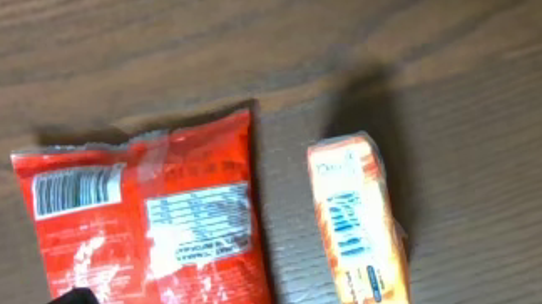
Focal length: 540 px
The depth of point (534,62) is 238 mm.
Point (395,236) is at a depth of 208 mm.
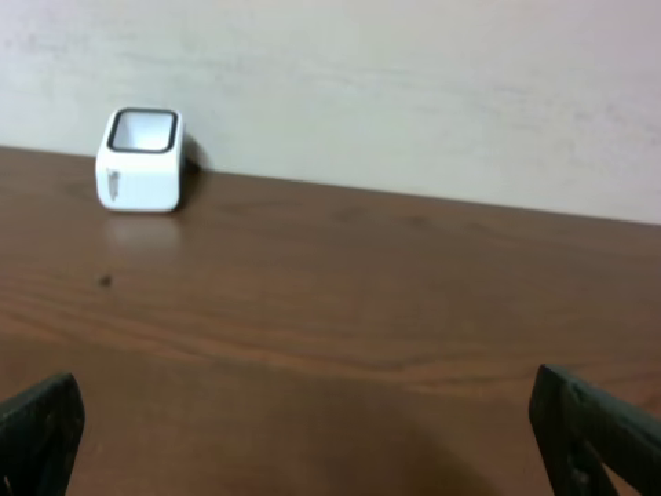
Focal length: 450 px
The depth of point (473,393) is 322 mm.
Point (90,404) is at a depth of 273 mm.
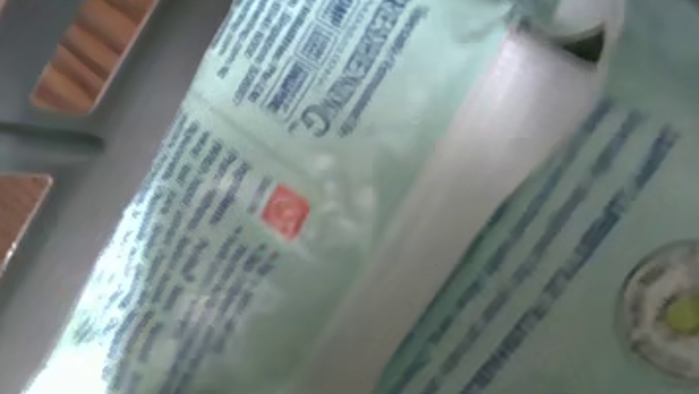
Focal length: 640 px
The depth of point (562,266) is 66 mm.
Point (325,188) is at a depth of 74 mm.
